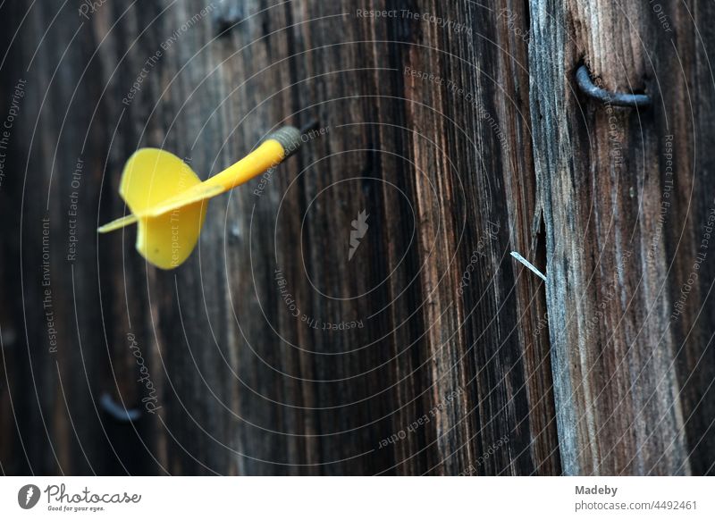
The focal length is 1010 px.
Checking: how far is pixel (x=413, y=397) from the yellow dart seen at (x=185, y=196)?
1) 27 millimeters 2) 58 millimeters 3) 125 millimeters
3)
Checking: how far is pixel (x=673, y=354) from pixel (x=25, y=16)?
1) 521 millimeters 2) 97 millimeters 3) 297 millimeters 4) 170 millimeters
3)
Estimate the camera's range to the yellow dart.
1) 376 millimeters 2) 771 millimeters 3) 89 millimeters 4) 183 millimeters
1)
In this picture, how far from the camera is pixel (x=25, y=16)?
1) 419 millimeters 2) 220 millimeters
1)
How far does the camera sit from pixel (x=388, y=163)?
1) 407 millimeters 2) 1516 millimeters 3) 786 millimeters 4) 211 millimeters
1)
Please report the distance between the lens and pixel (x=413, y=397).
1) 415 millimeters 2) 157 millimeters 3) 256 millimeters
1)
